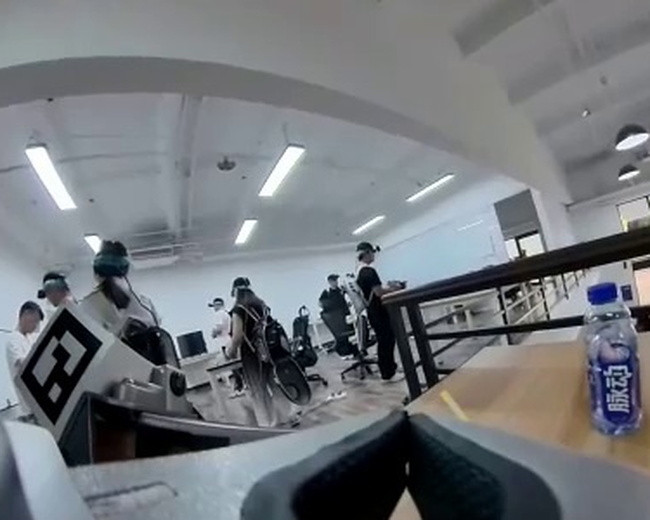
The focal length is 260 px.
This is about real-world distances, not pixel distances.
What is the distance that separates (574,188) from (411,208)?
14.129 ft

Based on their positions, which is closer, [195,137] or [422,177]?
[195,137]

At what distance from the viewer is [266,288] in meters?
6.351

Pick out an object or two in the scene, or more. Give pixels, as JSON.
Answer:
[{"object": "purple-labelled water bottle", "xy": [611, 364]}]

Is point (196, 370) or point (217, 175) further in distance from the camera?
point (196, 370)

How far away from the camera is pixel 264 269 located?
21.501ft

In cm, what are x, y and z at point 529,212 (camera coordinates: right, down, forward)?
(415.2, -111.9, 437.1)

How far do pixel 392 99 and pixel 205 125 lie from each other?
277.3 cm

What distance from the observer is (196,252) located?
628.4cm

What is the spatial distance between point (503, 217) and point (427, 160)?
2100 mm

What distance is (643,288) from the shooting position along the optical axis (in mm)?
3558

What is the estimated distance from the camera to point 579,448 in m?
0.185

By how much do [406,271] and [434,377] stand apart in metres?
4.686

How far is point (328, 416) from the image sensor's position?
8.159ft

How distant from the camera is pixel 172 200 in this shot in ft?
15.583

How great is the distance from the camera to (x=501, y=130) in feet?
9.074

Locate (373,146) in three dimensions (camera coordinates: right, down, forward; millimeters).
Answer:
(779, -2017, 4464)

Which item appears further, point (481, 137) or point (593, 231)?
point (593, 231)
